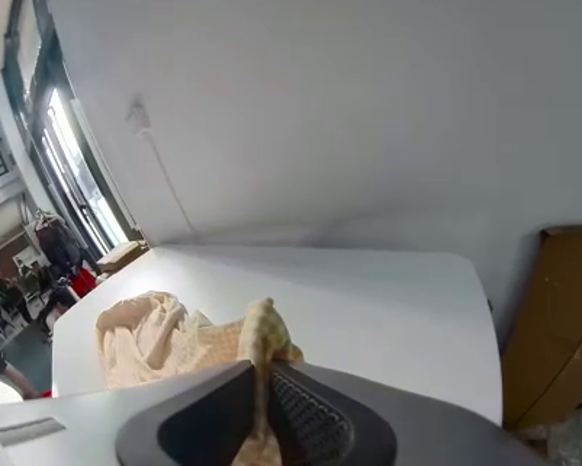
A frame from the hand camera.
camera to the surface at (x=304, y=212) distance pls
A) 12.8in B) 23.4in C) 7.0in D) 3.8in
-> B
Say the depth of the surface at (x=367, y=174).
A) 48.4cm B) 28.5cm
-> A
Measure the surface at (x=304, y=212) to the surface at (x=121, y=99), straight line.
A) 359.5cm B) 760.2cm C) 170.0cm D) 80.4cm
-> D
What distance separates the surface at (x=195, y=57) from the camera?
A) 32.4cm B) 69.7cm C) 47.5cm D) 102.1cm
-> C
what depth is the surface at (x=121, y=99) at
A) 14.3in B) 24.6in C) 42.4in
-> B
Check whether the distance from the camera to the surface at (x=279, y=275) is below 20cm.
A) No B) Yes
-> A
